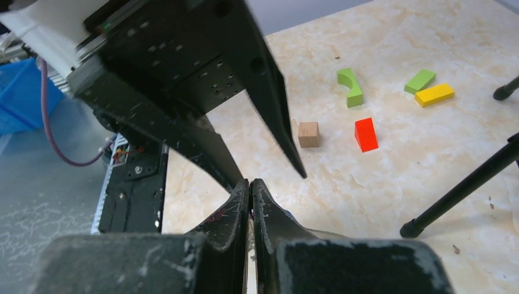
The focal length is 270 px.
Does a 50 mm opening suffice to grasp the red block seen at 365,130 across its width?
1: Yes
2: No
1
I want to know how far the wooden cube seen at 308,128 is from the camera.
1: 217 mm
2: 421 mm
2
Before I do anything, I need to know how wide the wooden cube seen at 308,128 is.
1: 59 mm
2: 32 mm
2
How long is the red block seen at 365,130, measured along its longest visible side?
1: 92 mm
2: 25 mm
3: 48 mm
3
